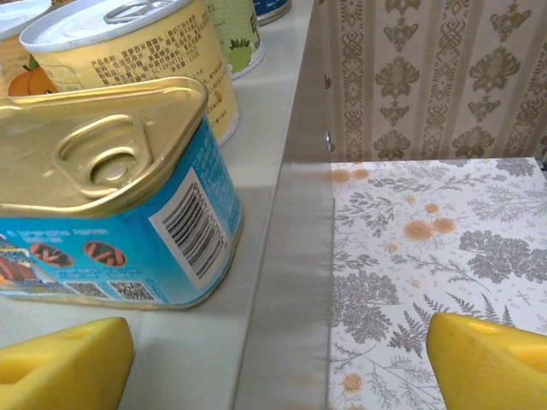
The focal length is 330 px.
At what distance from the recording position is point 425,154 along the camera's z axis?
0.64 metres

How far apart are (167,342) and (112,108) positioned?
0.227 ft

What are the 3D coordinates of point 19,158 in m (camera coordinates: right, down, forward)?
(-0.067, -0.012, 0.086)

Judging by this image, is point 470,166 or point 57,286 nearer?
point 57,286

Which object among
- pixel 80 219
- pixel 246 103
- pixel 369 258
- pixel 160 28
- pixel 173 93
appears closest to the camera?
pixel 80 219

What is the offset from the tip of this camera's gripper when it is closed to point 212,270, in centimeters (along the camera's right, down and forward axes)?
(-2.0, -1.6, 0.6)

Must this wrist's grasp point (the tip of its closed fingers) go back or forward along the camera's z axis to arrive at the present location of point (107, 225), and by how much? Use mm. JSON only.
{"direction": "back", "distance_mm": 20}

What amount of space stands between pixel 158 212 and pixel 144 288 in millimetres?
29

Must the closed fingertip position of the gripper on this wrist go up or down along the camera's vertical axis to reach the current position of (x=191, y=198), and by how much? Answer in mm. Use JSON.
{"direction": "up", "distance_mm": 37}

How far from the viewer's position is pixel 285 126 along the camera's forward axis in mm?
162

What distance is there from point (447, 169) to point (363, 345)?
36.3cm

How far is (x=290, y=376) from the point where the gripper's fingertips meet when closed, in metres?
0.08

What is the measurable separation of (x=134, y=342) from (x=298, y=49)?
0.653 feet

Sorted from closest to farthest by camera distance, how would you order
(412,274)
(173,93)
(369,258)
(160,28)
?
(173,93) < (160,28) < (412,274) < (369,258)

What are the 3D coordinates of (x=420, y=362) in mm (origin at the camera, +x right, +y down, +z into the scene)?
(172, 189, 396)

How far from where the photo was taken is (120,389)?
8.8 cm

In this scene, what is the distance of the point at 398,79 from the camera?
21.42 inches

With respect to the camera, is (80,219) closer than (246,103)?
Yes

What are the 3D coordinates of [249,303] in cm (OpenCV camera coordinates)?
(-0.8, 3.0, 10.0)

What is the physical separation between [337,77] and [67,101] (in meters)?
0.52

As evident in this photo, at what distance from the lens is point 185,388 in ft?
0.28

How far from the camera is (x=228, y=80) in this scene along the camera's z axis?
15.9cm

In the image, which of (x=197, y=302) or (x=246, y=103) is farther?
(x=246, y=103)

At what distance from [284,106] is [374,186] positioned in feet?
1.52

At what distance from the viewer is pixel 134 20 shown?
0.401ft

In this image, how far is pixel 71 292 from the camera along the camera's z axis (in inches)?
4.03

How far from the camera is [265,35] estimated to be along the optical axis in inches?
9.85
